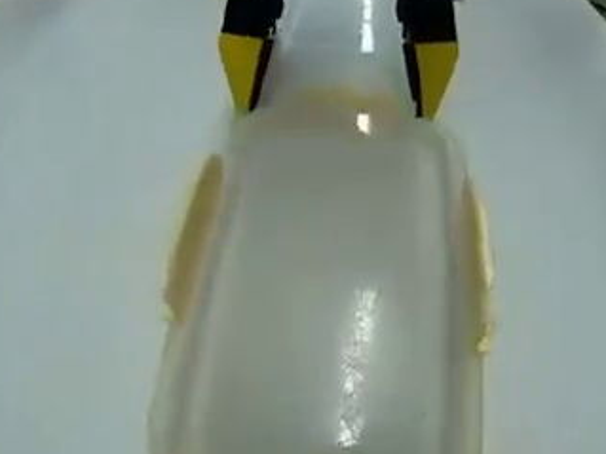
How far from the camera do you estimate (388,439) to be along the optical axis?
0.356ft

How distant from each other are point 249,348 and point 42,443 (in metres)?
0.095

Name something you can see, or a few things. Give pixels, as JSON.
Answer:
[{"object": "clear plastic food container", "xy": [329, 306]}]

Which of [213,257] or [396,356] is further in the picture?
[213,257]

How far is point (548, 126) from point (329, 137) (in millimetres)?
130

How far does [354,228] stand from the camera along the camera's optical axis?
0.152m

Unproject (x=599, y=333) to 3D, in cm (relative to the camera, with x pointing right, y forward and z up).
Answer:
(12.2, 12.8, -3.7)

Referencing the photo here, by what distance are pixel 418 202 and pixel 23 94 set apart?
31.6 cm

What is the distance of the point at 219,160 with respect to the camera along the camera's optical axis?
17.9 centimetres

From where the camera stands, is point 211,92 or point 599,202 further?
point 211,92

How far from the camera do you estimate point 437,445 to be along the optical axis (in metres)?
0.106

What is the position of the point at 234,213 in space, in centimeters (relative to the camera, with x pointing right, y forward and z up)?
(-2.7, 15.9, 0.6)

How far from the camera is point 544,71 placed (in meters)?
0.236

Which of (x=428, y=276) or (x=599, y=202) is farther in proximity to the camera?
(x=599, y=202)

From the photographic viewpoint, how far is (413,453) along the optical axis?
104mm

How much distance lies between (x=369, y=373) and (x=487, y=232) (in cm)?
8.0

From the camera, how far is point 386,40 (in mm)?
248

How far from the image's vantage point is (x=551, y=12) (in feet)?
1.020
